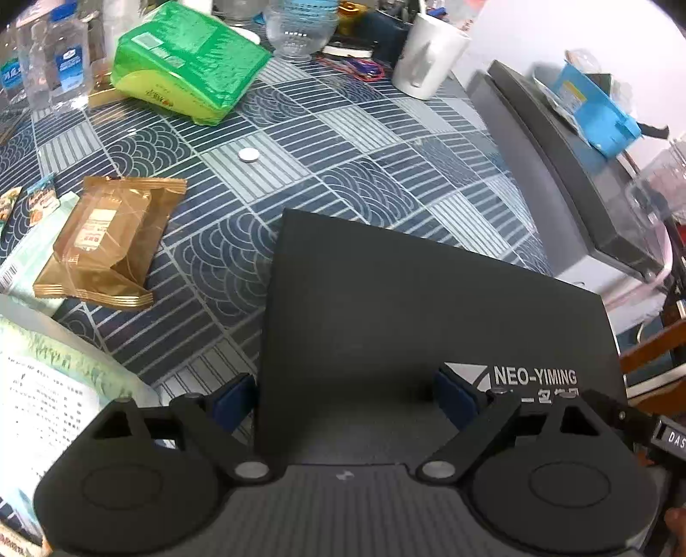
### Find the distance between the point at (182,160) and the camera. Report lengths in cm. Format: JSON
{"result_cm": 22.7}

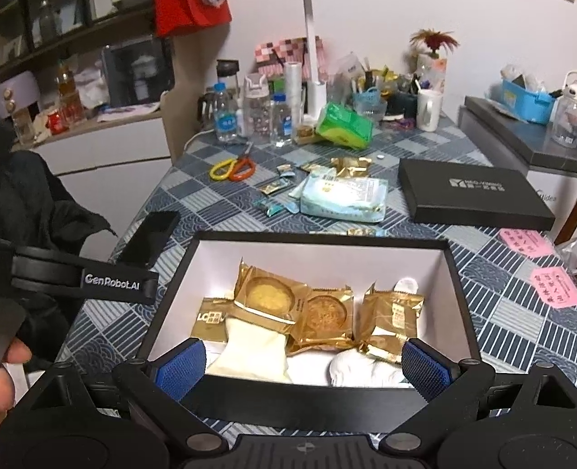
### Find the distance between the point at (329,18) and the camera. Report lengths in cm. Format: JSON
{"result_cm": 106.4}

